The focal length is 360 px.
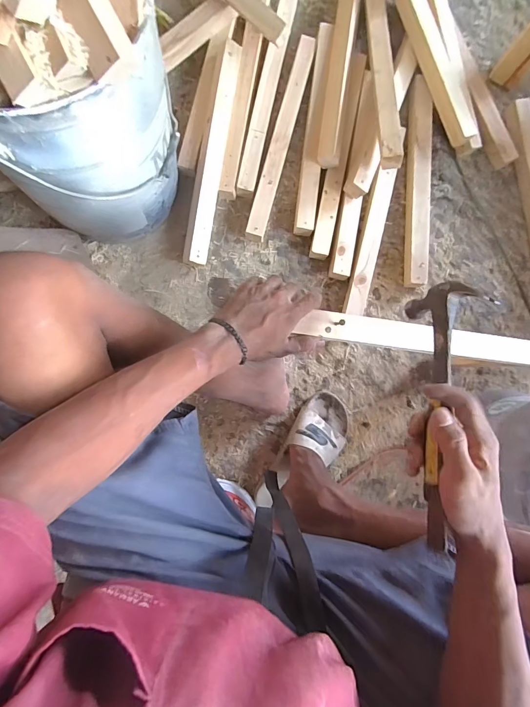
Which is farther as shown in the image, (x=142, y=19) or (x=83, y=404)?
(x=142, y=19)

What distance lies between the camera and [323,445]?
66.2 cm

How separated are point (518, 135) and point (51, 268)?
933mm

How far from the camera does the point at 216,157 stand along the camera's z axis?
708 mm

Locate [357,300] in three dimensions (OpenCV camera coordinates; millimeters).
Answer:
(184, -105, 716)

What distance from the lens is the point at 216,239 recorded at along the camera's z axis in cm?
73.8

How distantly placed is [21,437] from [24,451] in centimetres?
1.5

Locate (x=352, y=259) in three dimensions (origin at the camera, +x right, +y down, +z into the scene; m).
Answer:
(0.173, -0.186, 0.715)

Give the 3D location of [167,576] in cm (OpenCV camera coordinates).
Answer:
(-10.0, 22.9, 36.9)

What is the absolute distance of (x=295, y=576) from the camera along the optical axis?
15.99 inches

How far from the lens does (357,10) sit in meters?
0.730

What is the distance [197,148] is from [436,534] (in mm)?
751

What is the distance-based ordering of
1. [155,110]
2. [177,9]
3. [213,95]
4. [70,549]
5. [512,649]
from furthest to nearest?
1. [177,9]
2. [213,95]
3. [155,110]
4. [70,549]
5. [512,649]

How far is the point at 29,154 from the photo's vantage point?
0.421m

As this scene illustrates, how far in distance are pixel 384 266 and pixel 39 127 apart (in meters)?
0.620

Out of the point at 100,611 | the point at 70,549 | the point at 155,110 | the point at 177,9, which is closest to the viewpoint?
the point at 100,611

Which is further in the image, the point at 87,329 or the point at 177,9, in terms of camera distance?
the point at 177,9

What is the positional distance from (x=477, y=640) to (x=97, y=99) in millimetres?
634

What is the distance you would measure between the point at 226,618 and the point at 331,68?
0.913 metres

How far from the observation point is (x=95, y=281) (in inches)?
15.59

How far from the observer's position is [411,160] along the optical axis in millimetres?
753

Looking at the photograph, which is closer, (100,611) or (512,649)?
(100,611)

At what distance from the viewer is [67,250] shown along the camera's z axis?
652mm
